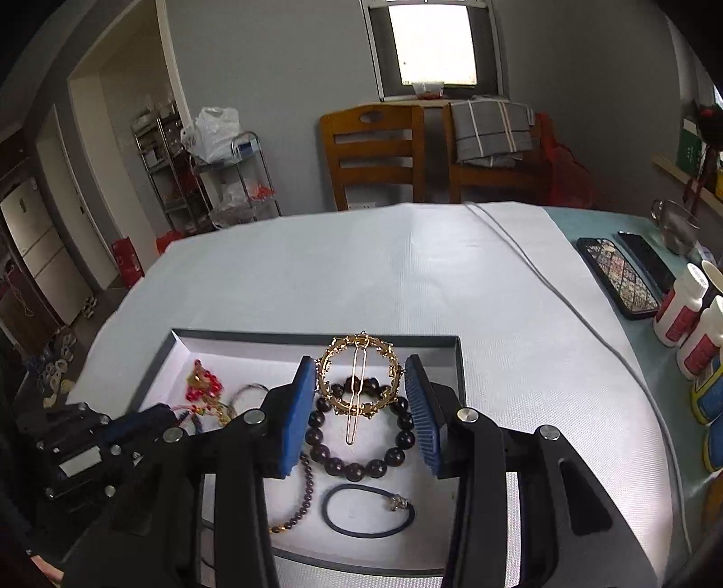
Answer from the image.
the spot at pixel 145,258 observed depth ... 186 cm
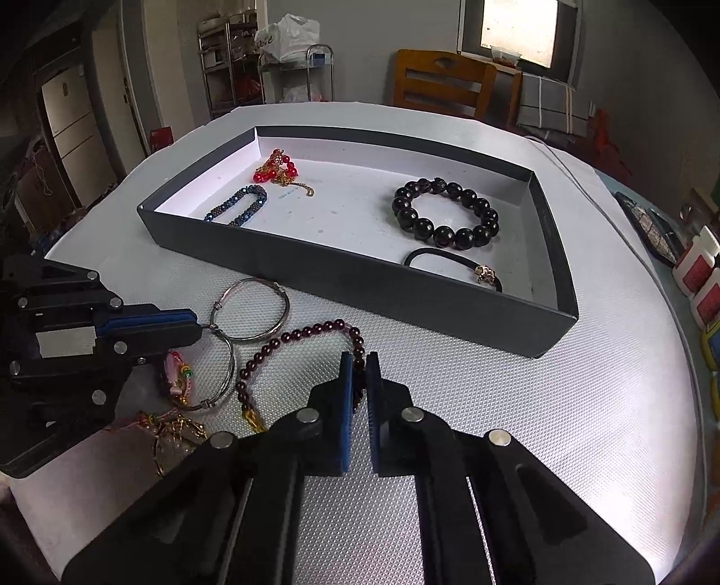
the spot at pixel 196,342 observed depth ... 14 cm
